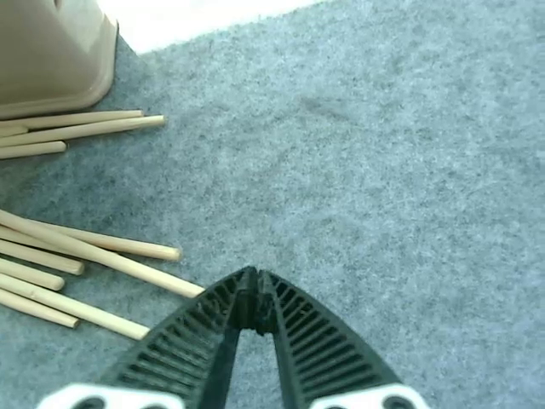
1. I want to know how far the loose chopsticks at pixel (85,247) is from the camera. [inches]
~6.6 inches.
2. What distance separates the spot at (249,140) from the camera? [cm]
~18.9 centimeters.
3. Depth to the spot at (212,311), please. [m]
~0.103 meters.
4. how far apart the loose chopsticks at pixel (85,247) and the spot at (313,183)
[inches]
~4.1 inches.
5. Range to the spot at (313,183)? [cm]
~17.7 centimeters.
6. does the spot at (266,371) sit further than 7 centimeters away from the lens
Yep.
